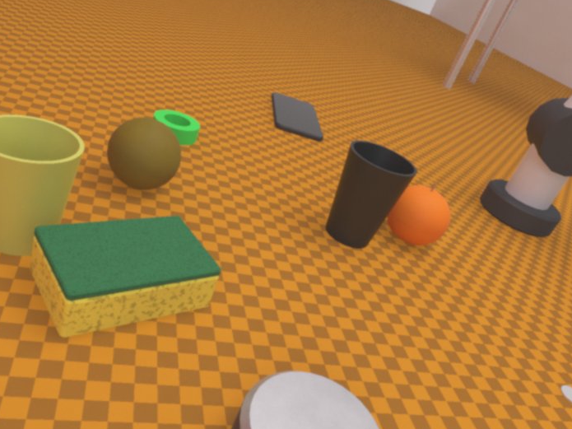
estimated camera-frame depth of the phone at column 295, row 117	814 mm
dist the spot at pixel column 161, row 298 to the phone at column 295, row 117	526 mm
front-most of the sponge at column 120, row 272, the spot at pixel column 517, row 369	The sponge at column 120, row 272
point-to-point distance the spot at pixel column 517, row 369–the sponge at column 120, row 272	346 mm
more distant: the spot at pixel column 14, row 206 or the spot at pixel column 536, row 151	The spot at pixel column 536, row 151
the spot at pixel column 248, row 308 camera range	393 mm
